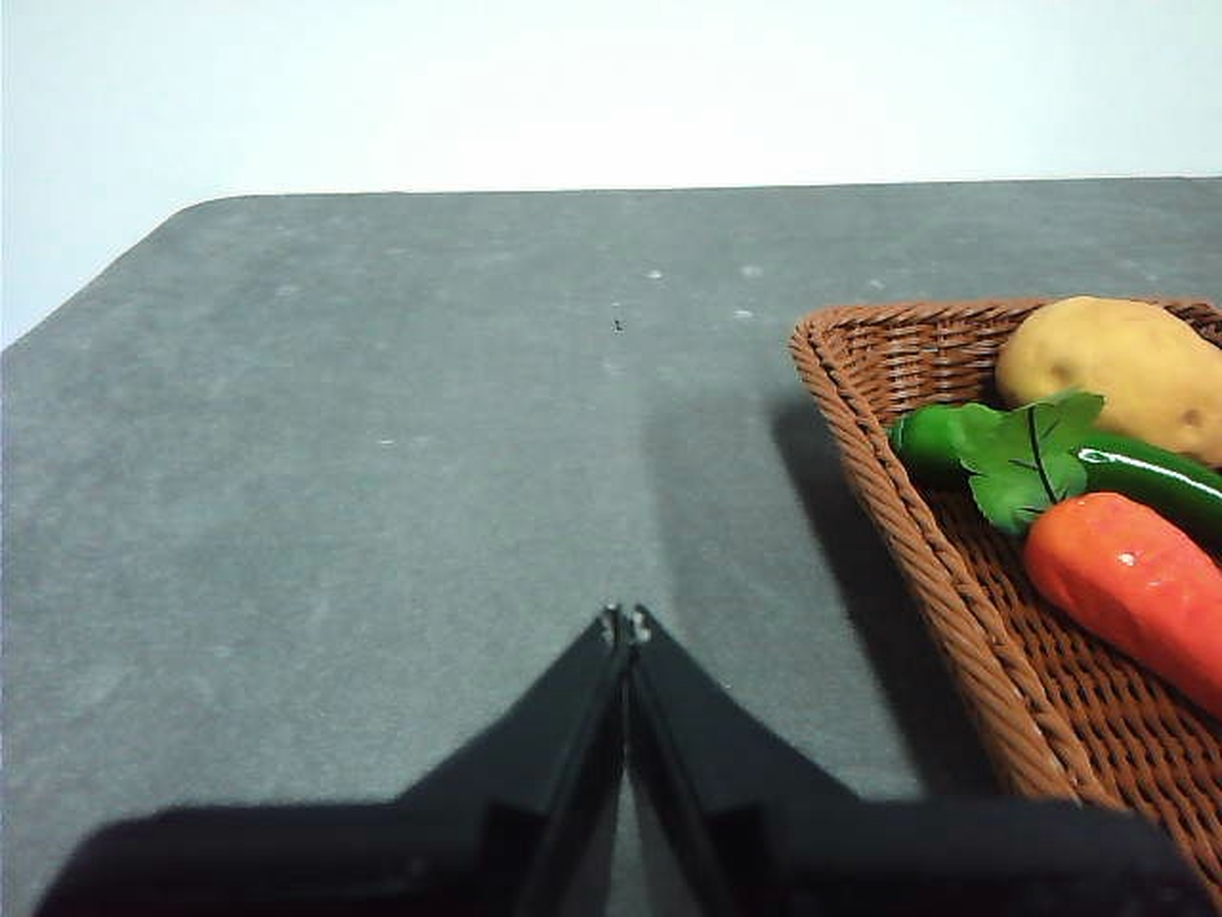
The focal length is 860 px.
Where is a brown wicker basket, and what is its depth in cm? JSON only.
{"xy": [915, 516], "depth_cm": 24.9}
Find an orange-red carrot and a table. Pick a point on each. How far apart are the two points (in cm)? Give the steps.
Orange-red carrot: pixel (1133, 587), depth ≈ 25.4 cm
Table: pixel (380, 440), depth ≈ 40.5 cm
Difference across the image ≈ 26.6 cm
Depth difference = 40.5 − 25.4 = 15.1 cm
Total distance = √(difference across the image² + depth difference²) = √(26.6² + 15.1²) = 30.6 cm
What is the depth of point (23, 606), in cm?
31.2
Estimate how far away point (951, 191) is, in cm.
73.3
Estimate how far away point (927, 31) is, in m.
0.71
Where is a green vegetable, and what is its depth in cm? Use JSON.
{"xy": [1144, 476], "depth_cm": 31.3}
